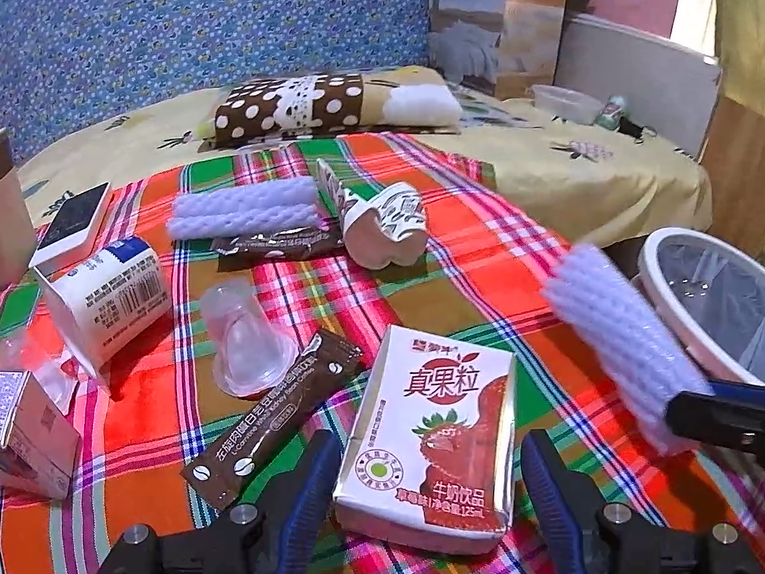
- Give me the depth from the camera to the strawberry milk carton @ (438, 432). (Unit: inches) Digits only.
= 4.7
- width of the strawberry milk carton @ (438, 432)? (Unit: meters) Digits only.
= 0.051
